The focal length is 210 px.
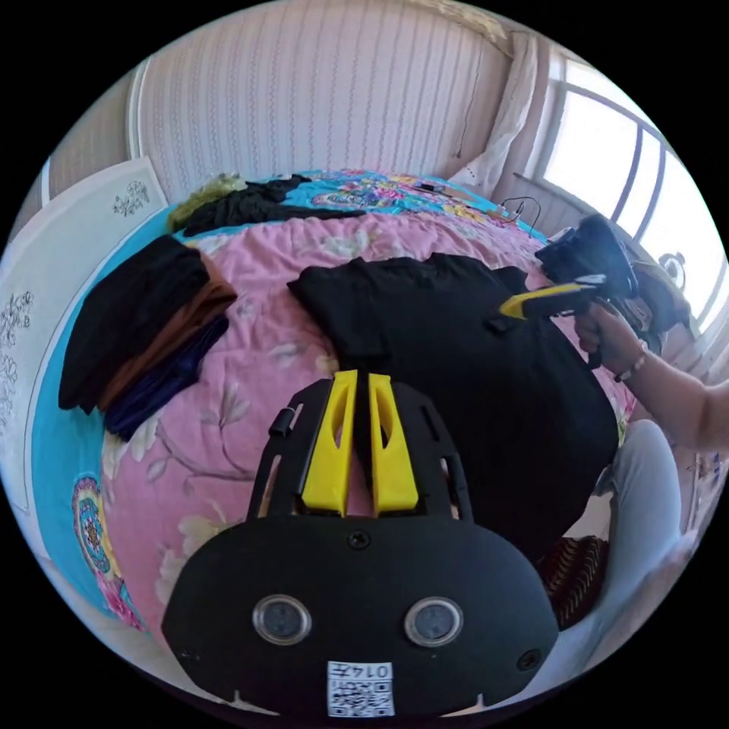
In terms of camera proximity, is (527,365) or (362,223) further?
(362,223)

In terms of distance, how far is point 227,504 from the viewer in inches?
6.28

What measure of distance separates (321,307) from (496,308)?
0.331 metres

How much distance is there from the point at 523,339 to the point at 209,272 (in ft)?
1.794

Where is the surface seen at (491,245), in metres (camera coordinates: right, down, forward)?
(0.405, -0.414, 0.560)

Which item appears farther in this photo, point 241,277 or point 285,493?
point 241,277

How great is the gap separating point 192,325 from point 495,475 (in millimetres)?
460

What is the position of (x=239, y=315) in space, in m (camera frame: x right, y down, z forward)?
(-0.202, -0.089, 0.294)

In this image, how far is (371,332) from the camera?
292 mm

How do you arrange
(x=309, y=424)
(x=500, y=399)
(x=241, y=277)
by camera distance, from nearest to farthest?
1. (x=309, y=424)
2. (x=500, y=399)
3. (x=241, y=277)

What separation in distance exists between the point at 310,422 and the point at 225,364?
0.237m

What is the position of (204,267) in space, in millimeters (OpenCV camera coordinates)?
(-223, -142, 220)

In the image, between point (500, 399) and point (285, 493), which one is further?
point (500, 399)

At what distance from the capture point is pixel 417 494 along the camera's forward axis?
62 mm

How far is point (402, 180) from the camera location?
1087mm

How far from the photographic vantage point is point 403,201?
2.448 ft

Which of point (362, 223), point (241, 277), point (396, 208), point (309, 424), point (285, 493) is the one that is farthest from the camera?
point (396, 208)

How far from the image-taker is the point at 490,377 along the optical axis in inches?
10.94

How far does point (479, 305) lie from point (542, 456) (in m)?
0.285

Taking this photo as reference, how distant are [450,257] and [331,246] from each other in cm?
28.4

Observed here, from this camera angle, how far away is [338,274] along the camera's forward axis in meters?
0.354

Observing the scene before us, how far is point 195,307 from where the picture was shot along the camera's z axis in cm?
23.8

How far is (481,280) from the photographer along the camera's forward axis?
1.372ft
